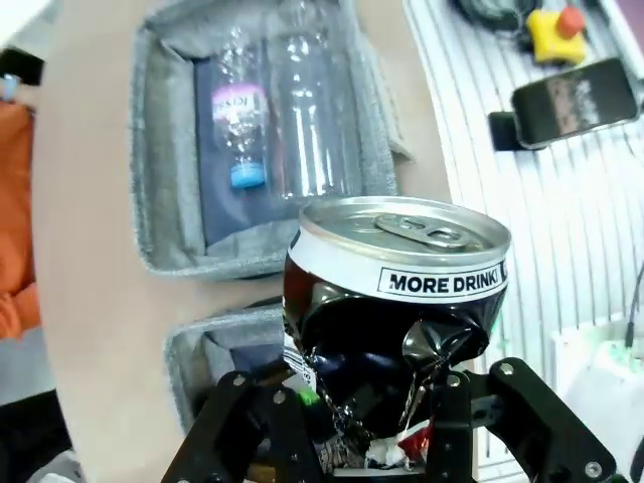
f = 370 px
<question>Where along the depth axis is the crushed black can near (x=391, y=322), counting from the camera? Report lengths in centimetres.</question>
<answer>9.8 centimetres</answer>
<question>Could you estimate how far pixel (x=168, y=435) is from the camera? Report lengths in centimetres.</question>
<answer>39.5 centimetres</answer>
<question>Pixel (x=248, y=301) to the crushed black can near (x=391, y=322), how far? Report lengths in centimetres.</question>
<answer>29.5 centimetres</answer>
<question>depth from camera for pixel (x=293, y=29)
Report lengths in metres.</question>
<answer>0.359 metres</answer>
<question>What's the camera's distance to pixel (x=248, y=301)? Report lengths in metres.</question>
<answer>0.374 metres</answer>
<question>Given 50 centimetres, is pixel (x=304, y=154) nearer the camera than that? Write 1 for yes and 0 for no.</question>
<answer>1</answer>
